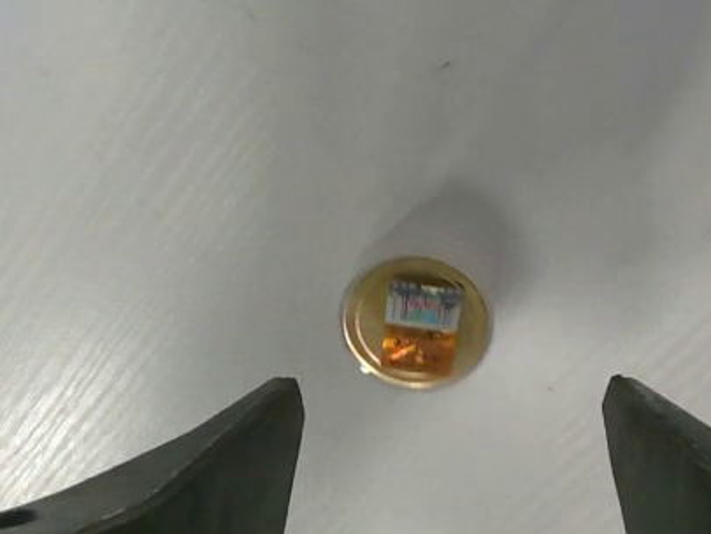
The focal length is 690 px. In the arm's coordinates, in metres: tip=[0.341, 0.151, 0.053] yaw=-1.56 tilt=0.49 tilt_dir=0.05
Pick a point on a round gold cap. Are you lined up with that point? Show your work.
Round gold cap: at (415, 322)
Spot straight below the gripper: (455, 342)
Error right in the image ≈ -0.010 m
Error up in the image ≈ 0.005 m
Image right, in the arm's axes = (cos(yaw), sin(yaw)) = (cos(-1.56), sin(-1.56)) = (0.011, -1.000)
Image up, in the arm's axes = (-sin(yaw), cos(yaw)) = (1.000, 0.011)
Move = error right * image right + error up * image up = -0.010 * (0.011, -1.000) + 0.005 * (1.000, 0.011) = (0.005, 0.010) m
New position = tip + move = (0.341, 0.151) + (0.005, 0.010) = (0.346, 0.161) m
Distance to move = sqrt(0.005^2 + 0.010^2) = 0.011 m
Lined up (within 0.02 m)? 0.011 < 0.02, so yes
